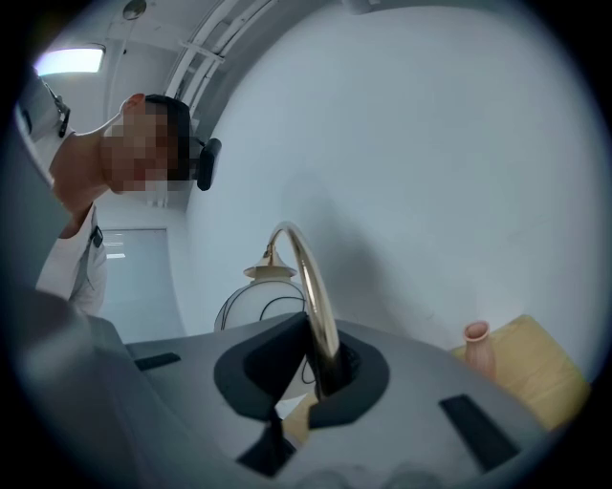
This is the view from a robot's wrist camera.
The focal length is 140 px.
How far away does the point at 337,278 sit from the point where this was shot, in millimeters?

Approximately 381 mm.

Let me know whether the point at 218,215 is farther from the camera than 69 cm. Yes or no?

Yes.

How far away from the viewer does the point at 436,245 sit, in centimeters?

It's about 23.8 cm away.

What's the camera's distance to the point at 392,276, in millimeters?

296 mm, roughly.

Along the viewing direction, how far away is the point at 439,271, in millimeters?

Close to 234 mm.

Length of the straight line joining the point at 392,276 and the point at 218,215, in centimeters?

Around 99.5 cm.

